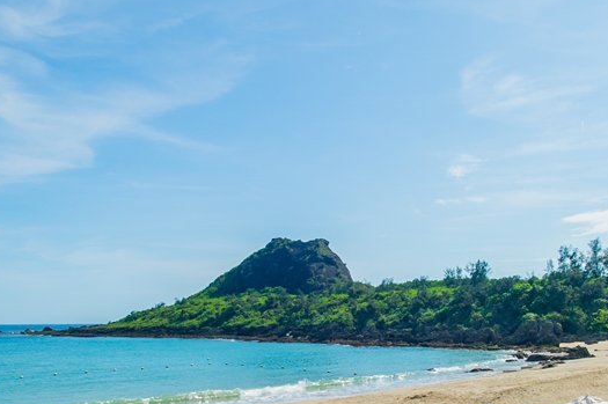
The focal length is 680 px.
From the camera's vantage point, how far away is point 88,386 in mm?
39733

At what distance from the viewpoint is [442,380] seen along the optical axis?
39.3 meters

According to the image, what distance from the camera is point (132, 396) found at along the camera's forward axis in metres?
35.6

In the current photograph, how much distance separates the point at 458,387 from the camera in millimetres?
32527

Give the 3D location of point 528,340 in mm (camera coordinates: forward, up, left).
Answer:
(70057, -15250, -24213)

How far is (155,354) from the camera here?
70.0m

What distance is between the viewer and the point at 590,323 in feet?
233

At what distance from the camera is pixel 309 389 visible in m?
36.8

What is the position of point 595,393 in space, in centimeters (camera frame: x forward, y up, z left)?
(2573, -776, -1173)

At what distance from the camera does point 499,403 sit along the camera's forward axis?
25334mm

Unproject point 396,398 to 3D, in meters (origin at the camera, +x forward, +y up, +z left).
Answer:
(28.89, -8.87, -4.14)

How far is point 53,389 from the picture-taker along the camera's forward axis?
38.4m
